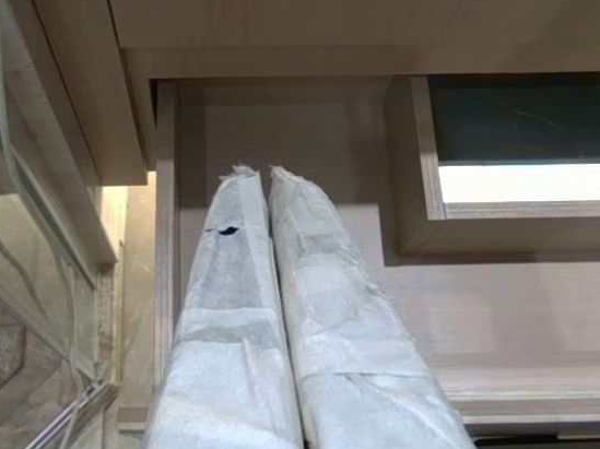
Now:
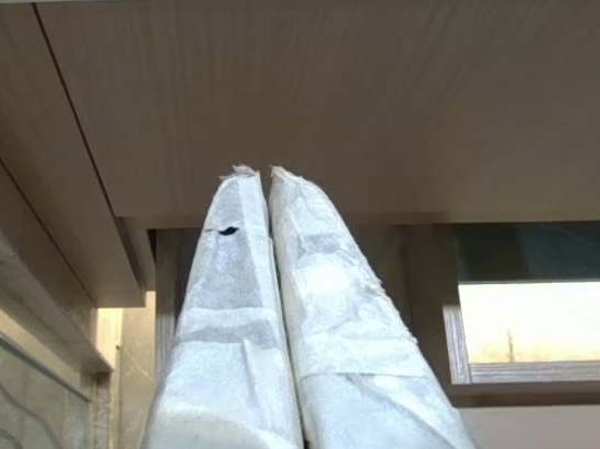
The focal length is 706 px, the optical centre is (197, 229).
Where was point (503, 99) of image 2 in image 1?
out of view
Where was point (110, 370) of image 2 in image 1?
[114, 261]
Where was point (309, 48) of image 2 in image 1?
out of view
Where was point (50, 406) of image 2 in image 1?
[60, 262]
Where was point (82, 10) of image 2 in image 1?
out of view
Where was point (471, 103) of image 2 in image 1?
out of view
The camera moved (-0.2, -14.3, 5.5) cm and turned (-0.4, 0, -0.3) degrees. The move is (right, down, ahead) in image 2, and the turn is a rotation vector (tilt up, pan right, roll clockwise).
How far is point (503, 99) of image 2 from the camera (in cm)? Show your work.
Match in image 1: out of view, so can't triangulate
Depth ≈ 37.7 cm
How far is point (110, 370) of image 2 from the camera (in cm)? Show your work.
Match in image 1: (114, 261)
Lens distortion: small
With the camera's turn undone = (114, 261) rotated by (0.4, 0, 0.3) degrees = (114, 256)
Shift in y = 256 − 370 = -114 px
Pixels from centre = 256 − 229 = 27 px
Depth = (focal length × move down − pixels from centre × move ahead) / shift = (706 × (-14.3) − 27 × 5.5) / (-114) = (-10095.8 − 148.5) / (-114) = -10244.3 / (-114) = 89.9 cm
